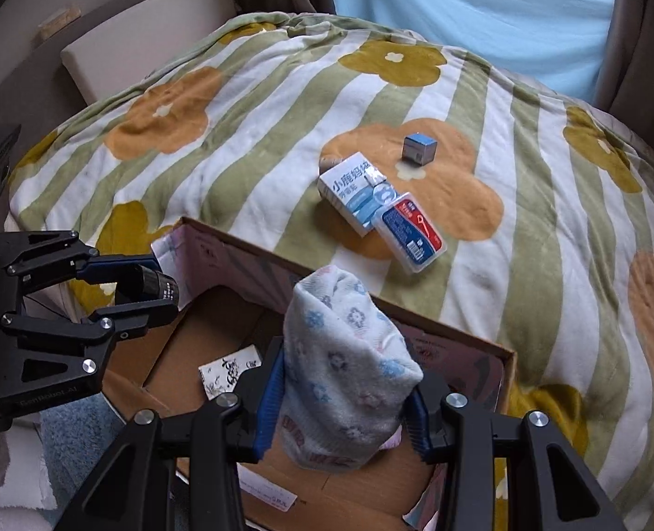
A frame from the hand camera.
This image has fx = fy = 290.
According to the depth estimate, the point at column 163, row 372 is 10.2in from the camera.
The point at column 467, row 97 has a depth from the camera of 18.3in.
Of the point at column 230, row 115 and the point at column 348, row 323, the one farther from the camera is the point at column 230, row 115.
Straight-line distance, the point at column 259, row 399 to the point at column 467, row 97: 24.7in.
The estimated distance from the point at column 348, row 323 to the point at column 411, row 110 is 18.6in.
